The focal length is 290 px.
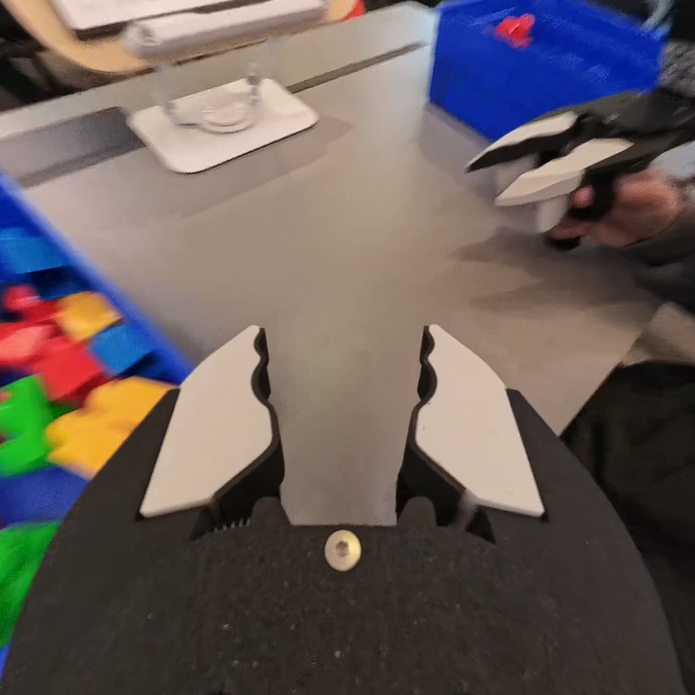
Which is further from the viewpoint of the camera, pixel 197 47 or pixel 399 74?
pixel 399 74

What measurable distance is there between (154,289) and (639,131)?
1.429 ft

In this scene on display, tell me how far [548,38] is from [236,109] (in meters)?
0.501

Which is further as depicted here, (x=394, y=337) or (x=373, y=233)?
(x=373, y=233)

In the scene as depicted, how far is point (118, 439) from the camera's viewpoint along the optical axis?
19.9 centimetres

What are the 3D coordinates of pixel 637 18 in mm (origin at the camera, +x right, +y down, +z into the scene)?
(1330, -1508, 1337)

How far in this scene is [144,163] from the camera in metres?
0.377

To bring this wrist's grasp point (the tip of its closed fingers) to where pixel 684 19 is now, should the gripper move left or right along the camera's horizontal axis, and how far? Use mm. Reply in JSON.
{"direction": "right", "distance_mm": 231}

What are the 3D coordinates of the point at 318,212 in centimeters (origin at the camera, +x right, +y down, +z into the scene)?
(-3.5, -16.3, 35.2)

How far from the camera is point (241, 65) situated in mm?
501

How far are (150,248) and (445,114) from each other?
477 mm

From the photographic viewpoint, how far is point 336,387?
0.847 ft

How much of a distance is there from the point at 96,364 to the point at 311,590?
25.6cm

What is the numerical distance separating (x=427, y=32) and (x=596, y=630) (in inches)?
35.44

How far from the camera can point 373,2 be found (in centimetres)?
246.1

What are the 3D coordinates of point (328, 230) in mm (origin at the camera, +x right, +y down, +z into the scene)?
(-22, -136, 341)

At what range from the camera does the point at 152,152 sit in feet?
1.270

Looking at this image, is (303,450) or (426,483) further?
(303,450)

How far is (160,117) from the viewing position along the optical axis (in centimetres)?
41.5

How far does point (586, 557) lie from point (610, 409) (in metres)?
0.349

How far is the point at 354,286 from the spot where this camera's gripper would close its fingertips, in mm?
173

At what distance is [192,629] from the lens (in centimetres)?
4.1

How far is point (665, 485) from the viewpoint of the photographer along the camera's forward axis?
0.785 feet

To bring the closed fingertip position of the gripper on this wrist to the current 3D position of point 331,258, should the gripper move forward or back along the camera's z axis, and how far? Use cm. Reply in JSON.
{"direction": "forward", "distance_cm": 17.9}

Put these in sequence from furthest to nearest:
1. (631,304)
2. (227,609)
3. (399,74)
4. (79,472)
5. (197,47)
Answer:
1. (399,74)
2. (631,304)
3. (197,47)
4. (79,472)
5. (227,609)

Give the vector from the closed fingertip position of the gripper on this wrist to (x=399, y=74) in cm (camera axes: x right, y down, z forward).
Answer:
(9.3, -47.5, 37.3)

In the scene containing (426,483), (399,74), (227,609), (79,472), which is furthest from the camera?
(399,74)
